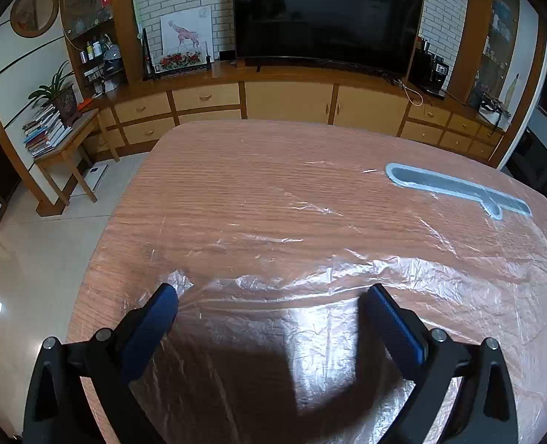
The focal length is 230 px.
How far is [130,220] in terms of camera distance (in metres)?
0.142

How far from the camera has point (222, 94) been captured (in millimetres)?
1209

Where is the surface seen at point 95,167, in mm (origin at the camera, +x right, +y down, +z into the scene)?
(-1442, -456, 1385)

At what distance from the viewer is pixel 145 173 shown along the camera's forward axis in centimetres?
17.2

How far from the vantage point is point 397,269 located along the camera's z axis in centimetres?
12.3

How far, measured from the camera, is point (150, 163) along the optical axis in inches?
7.08

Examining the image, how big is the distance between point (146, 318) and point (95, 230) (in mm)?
1397

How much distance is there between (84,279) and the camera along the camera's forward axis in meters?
0.113

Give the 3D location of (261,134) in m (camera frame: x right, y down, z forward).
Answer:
(-0.011, -0.082, 0.201)

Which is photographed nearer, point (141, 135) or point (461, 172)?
point (461, 172)

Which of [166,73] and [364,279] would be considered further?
[166,73]

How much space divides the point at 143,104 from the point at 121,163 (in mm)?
491

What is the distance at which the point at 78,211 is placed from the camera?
1.128 m

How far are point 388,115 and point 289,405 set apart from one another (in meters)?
1.713

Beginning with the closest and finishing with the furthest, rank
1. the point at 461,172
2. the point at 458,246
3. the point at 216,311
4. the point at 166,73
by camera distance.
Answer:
the point at 216,311
the point at 458,246
the point at 461,172
the point at 166,73

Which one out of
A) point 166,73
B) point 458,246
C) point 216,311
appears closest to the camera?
point 216,311

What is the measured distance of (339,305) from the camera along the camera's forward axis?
111mm

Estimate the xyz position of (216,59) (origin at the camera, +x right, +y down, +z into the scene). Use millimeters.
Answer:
(-428, -1250, 1375)

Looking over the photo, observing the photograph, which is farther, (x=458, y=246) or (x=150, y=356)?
(x=458, y=246)

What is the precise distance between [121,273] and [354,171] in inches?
7.30

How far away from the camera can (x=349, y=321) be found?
10.5 centimetres

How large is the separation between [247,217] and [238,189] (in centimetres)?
2.6

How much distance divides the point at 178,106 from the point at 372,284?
4.953 feet
